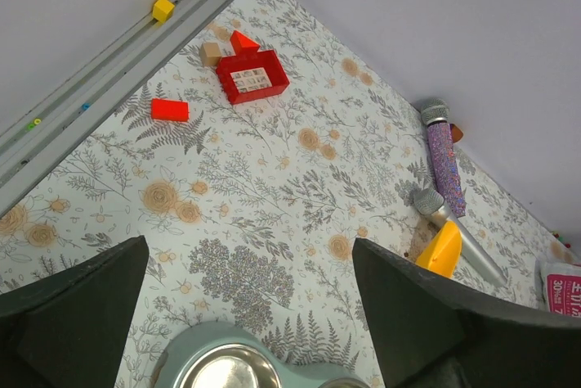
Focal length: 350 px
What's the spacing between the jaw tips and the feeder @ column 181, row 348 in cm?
29 centimeters
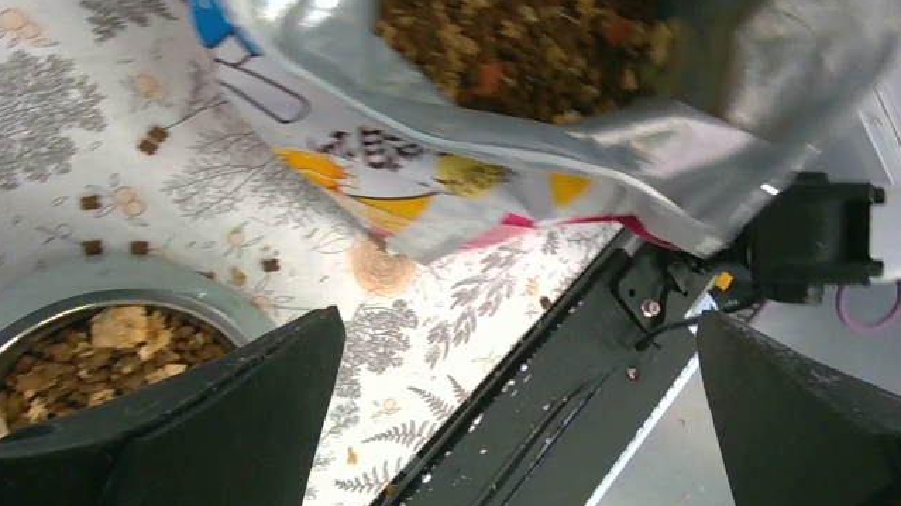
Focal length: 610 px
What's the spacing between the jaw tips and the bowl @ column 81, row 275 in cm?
27 centimeters
